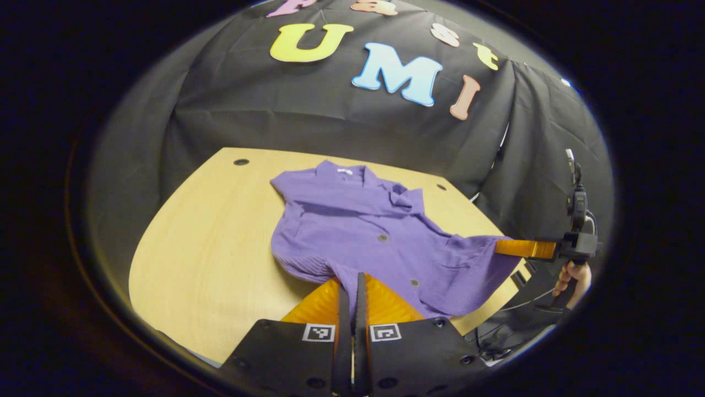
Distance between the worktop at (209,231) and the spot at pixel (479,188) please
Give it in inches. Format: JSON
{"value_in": 51.6}
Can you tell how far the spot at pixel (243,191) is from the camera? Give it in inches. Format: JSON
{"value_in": 15.6}
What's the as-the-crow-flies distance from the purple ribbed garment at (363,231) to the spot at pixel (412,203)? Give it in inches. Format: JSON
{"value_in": 6.2}
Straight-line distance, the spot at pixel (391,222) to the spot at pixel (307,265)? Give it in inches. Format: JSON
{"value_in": 11.0}
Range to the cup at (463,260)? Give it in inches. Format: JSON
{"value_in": null}
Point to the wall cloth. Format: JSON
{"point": [308, 126]}
